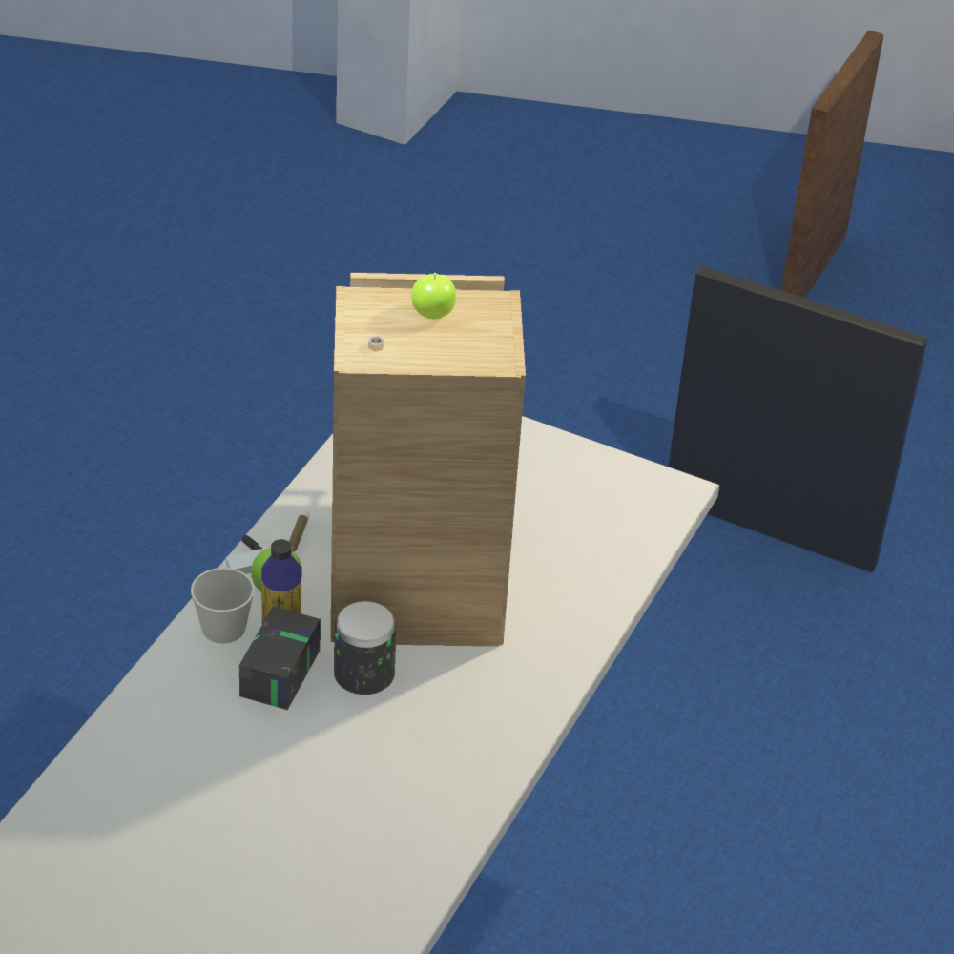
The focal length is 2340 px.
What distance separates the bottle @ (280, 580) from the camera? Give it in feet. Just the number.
11.0

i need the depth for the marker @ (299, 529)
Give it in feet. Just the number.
11.8

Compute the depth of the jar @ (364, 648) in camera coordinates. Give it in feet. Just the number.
10.8

